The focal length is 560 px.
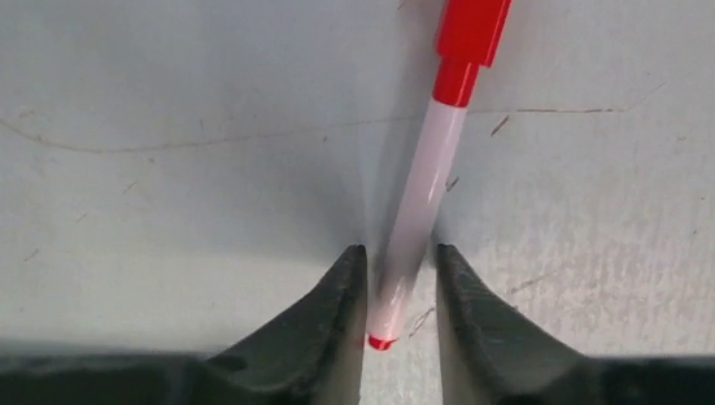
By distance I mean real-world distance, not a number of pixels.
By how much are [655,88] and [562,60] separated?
0.082ft

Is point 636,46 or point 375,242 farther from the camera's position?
point 375,242

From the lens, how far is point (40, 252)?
155 millimetres

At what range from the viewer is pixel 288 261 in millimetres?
154

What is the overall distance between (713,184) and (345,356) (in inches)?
4.60

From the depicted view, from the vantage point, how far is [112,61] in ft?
0.439

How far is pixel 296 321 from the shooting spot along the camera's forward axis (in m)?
0.093

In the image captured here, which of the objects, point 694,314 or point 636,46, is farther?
point 694,314

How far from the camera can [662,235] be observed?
0.146m

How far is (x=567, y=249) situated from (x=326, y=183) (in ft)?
0.223

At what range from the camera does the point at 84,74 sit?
0.135 m

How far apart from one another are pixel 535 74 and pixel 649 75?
2.8cm

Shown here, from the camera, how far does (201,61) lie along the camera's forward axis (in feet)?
0.435

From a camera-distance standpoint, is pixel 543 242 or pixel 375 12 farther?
pixel 543 242

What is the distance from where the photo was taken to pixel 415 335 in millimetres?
162

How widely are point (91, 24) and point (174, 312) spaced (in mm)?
78

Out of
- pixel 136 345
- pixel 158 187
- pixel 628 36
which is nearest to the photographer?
pixel 628 36

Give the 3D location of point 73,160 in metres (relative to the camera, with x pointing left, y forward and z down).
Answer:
(0.070, 0.144, -0.011)

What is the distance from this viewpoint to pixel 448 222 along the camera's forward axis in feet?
0.481

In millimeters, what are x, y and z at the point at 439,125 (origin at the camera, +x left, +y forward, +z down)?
(-20, 132, -19)

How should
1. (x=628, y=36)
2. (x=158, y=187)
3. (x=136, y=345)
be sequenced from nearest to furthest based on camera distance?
(x=628, y=36) < (x=158, y=187) < (x=136, y=345)

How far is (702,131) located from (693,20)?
0.029 m

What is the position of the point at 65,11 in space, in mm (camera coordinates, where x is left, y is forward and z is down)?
(65, 130, -43)
